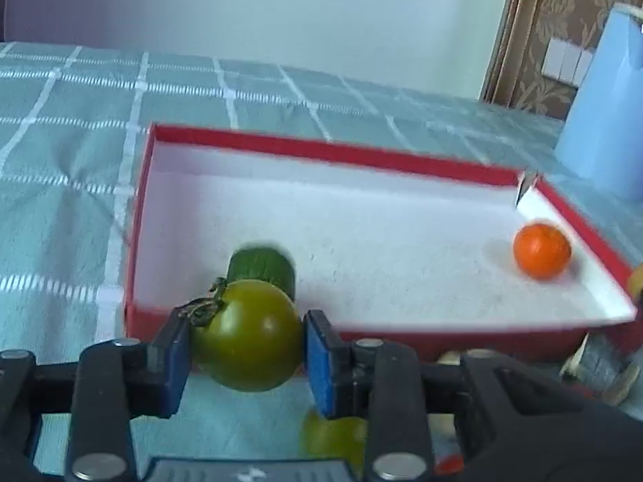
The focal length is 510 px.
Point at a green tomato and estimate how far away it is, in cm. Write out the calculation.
Pixel: (251, 348)
Opposite edges: (219, 382), (286, 295)
Size in pixels = √((286 - 219)² + (382 - 295)²) = 110 px
Actual size ≈ 3.1 cm
Distance = focal length × actual size / size in pixels = 510 × 3.1 / 110 = 14.4 cm
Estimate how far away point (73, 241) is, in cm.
26.3
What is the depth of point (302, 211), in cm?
33.5
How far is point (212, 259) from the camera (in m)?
0.272
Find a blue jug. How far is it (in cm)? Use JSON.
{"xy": [622, 112], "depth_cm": 49.8}
